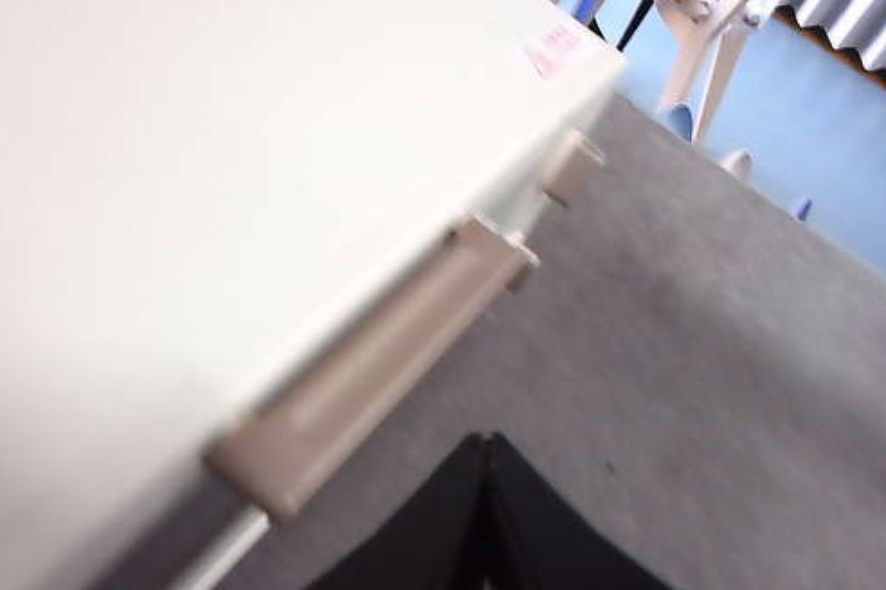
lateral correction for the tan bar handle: left
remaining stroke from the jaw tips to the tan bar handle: 0.12 m
